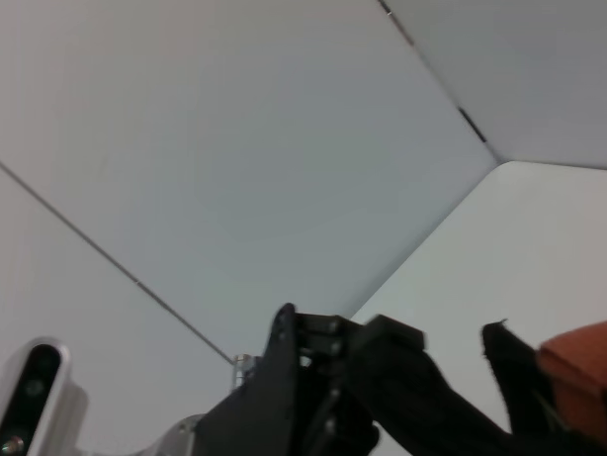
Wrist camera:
- What depth does the camera see the spot at 374,312 at, in cm? Roughly is fine. Say it as you would aloud.
- Sixty-nine centimetres
- between the spot at 505,94 and the spot at 492,15 which is further from camera
- The spot at 505,94
- What's the range from the camera to the spot at 192,30, in cm? Roughly is fine. Say it as you would aloud.
- Fifty-nine centimetres
- As seen in the photo, which lies farther from the camera: the spot at 128,252 or the spot at 524,47?
- The spot at 128,252
- Work out how far the spot at 37,196 is from the camera's viewpoint. [cm] Roughly is fine. Say it as you would aloud.
- Fifty-eight centimetres
- What is the true 3D distance from the spot at 505,94 to the spot at 492,15, in cm? Roughly is fine. Say it as you would aloud.
- Ten centimetres
